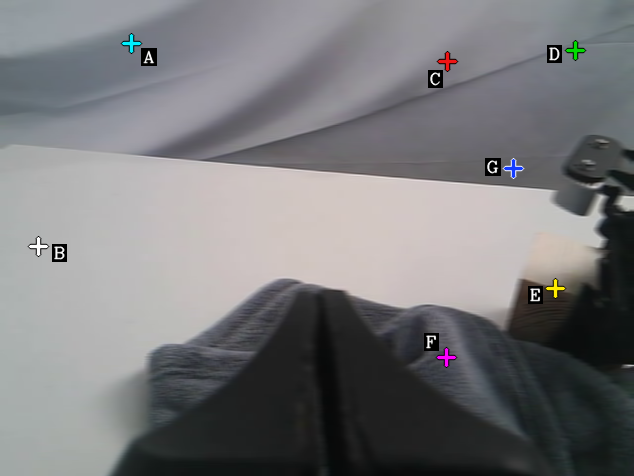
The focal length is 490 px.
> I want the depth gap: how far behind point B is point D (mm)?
483
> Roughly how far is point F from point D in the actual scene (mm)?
899
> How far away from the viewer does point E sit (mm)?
324
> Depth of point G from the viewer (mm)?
1097
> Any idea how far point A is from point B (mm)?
524
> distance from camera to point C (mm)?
957
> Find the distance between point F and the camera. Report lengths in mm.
278
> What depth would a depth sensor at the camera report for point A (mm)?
873
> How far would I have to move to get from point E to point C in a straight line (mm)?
728
